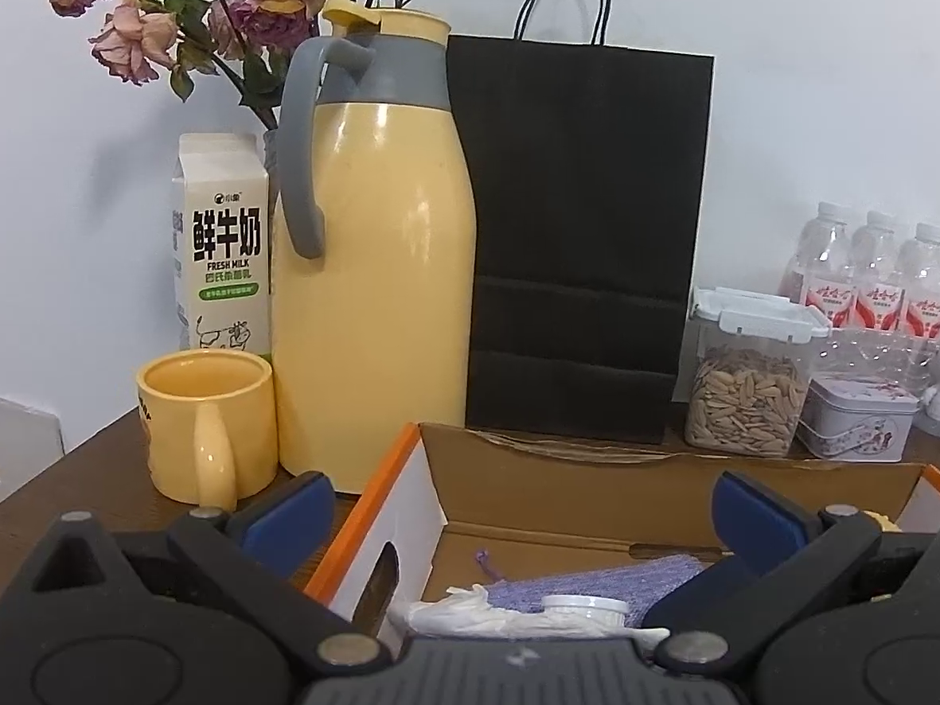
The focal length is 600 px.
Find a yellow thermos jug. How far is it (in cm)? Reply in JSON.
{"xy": [376, 212], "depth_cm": 33.5}
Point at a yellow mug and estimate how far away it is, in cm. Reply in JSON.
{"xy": [208, 407], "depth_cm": 30.9}
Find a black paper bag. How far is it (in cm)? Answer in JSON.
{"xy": [583, 144], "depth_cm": 45.8}
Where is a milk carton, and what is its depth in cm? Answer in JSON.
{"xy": [220, 180], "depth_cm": 41.3}
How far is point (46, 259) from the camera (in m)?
0.62
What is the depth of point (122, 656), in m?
0.05
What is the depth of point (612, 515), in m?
0.34
